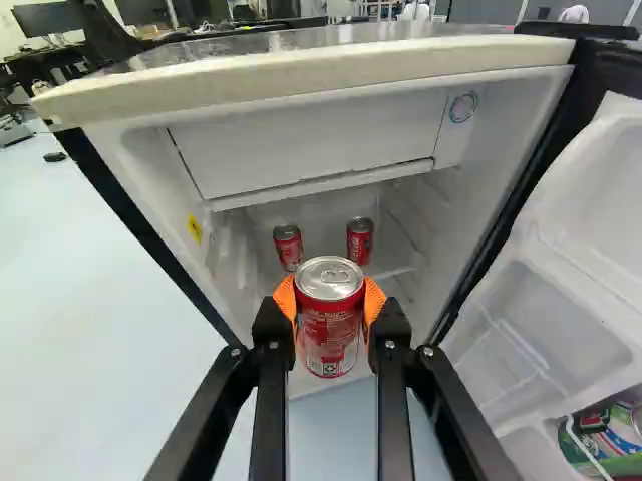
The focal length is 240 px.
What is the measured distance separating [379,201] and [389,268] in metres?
0.23

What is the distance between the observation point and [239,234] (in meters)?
0.50

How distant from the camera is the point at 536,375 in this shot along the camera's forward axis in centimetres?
29.4

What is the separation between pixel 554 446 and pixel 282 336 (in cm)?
42.6

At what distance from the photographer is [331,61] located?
0.577 feet

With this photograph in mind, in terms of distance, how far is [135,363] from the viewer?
0.81 metres

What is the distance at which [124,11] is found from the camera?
1870mm

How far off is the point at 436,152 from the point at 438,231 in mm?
170

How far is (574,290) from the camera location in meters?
0.23

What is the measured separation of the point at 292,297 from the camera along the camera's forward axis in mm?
142

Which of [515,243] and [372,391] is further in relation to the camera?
[372,391]

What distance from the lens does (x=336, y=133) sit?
296mm

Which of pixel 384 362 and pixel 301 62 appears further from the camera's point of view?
pixel 301 62

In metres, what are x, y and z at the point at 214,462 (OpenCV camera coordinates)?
(-0.048, 0.088, 0.097)

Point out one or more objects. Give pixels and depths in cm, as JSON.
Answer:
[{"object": "fridge", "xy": [321, 67], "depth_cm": 17.7}, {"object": "red can", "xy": [329, 336], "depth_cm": 14.3}]

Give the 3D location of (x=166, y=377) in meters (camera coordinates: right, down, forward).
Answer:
(-0.534, 0.416, 0.768)

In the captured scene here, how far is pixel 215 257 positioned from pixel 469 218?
0.40 meters

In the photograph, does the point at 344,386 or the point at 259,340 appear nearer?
the point at 259,340
